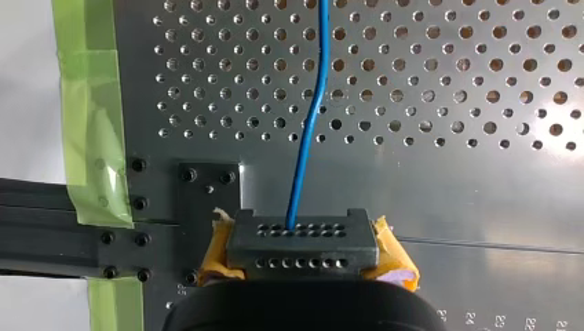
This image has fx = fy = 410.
From the lens, the perforated table @ (446, 83) is about 0.275 meters away.
Between the perforated table @ (446, 83) and the surface at (536, 195), the distance is 0.094 meters.
Of the two, the surface at (405, 157) and the surface at (40, 302), the one nearest the camera is the surface at (405, 157).
Going straight from the surface at (405, 157) to the surface at (524, 243) covers 0.098 meters.
The distance between the lens and the surface at (536, 195) is 0.274 meters.
Between the surface at (77, 155) and the surface at (524, 243), the more distant from the lens is the surface at (77, 155).
The surface at (179, 75) sits 0.302 meters from the camera.
The photo places the surface at (79, 188) at a depth of 0.328 meters.
